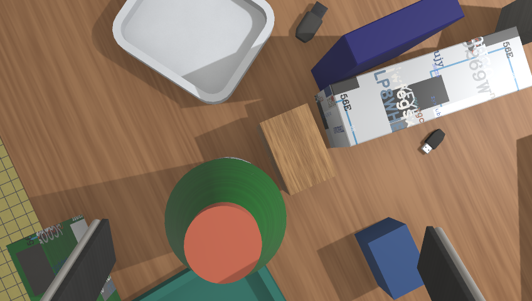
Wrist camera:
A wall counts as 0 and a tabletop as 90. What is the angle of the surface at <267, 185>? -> ~26 degrees
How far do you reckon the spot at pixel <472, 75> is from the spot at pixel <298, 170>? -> ~6.0 inches
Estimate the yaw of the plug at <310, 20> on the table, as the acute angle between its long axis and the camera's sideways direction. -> ~58 degrees
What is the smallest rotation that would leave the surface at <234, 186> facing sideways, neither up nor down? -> ~26 degrees
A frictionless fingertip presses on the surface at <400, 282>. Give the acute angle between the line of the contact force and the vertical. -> ~0 degrees
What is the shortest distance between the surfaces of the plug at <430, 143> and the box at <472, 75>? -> ~0.6 inches
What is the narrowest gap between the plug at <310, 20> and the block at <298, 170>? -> ~2.3 inches
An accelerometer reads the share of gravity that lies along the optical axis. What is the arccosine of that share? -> ~4 degrees
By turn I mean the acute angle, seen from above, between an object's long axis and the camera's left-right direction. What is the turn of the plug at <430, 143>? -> ~48 degrees
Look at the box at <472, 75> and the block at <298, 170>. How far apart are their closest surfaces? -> ~0.6 inches
